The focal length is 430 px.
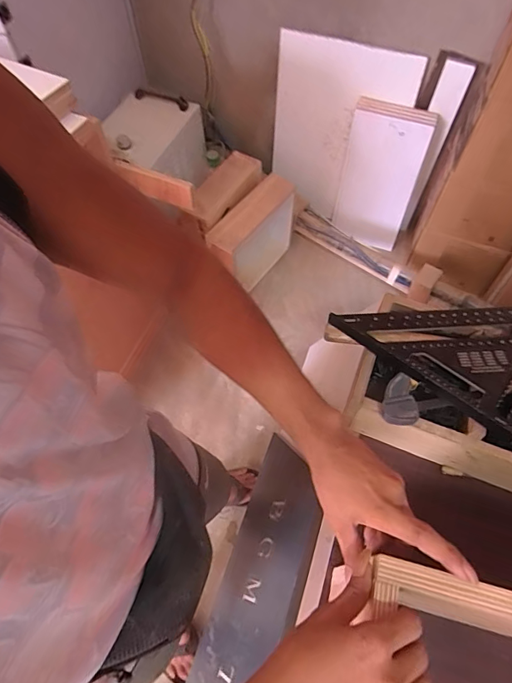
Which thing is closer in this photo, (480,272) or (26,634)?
(26,634)

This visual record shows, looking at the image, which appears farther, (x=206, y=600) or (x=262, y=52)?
(x=262, y=52)

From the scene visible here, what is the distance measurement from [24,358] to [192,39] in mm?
1634

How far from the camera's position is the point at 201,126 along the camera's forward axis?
153.7 cm

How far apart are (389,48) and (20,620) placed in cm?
159.5

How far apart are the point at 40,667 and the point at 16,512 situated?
0.373 feet

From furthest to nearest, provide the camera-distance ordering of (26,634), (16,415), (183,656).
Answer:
(183,656)
(26,634)
(16,415)

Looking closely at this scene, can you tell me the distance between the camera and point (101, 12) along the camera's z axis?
4.633 feet

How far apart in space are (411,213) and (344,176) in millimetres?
321

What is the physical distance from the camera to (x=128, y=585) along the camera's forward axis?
40.5 centimetres

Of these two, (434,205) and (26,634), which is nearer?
(26,634)

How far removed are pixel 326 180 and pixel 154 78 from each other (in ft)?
2.591

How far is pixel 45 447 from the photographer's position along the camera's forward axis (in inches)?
10.46

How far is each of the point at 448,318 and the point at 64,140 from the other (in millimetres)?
569

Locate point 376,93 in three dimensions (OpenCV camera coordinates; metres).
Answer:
(0.408, -0.835, 1.365)

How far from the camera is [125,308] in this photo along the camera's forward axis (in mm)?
1371

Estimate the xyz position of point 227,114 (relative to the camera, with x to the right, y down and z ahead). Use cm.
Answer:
(-11.1, -95.3, 176.3)

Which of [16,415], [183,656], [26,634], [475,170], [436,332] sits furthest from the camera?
[475,170]

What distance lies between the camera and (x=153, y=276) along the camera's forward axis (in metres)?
0.377

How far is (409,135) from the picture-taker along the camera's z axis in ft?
4.618

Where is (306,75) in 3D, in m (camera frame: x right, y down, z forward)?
(0.180, -0.928, 1.434)

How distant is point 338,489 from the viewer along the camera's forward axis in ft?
1.366

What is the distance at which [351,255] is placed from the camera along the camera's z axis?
5.262 feet
